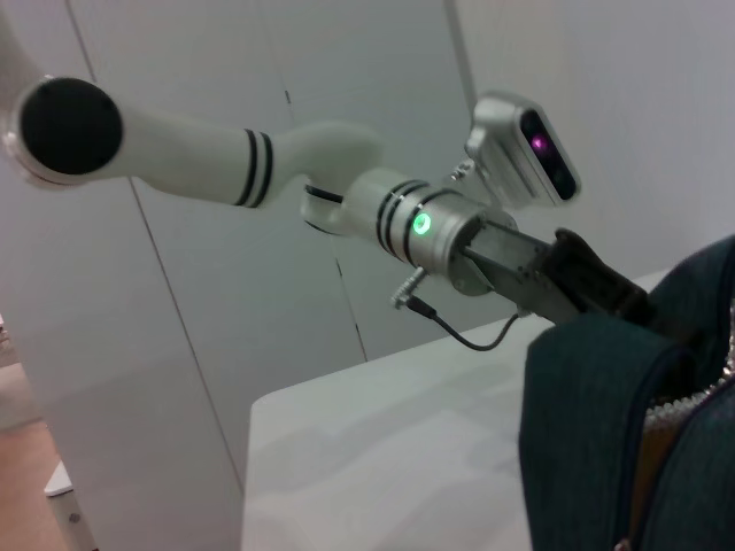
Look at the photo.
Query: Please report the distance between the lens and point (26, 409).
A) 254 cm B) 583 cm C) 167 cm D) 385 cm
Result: D) 385 cm
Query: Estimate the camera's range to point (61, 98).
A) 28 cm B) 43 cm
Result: B) 43 cm
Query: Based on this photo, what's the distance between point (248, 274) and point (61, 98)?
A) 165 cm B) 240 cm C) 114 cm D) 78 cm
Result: C) 114 cm
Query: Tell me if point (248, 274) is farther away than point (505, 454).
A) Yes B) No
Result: A) Yes
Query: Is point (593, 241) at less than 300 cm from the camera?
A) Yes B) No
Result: A) Yes
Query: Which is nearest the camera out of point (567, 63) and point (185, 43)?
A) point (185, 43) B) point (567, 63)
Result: B) point (567, 63)
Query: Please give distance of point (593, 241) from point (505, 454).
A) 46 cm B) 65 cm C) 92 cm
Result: B) 65 cm
